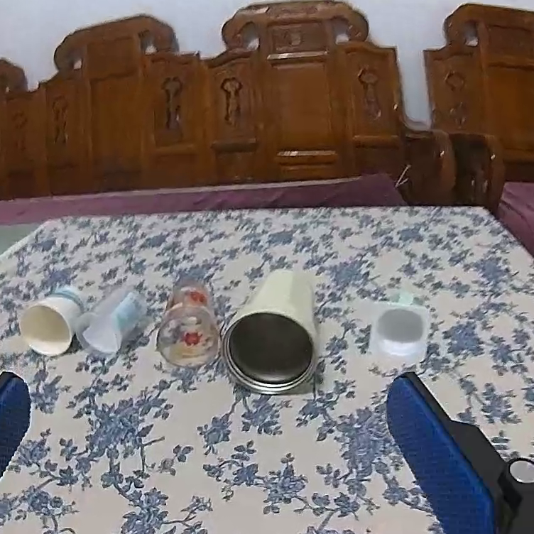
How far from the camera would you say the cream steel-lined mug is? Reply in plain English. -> About 43.1 cm.
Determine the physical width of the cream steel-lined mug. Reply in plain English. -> About 8.8 cm, judging by the image.
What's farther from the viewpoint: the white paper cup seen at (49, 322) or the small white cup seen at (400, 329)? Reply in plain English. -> It's the white paper cup.
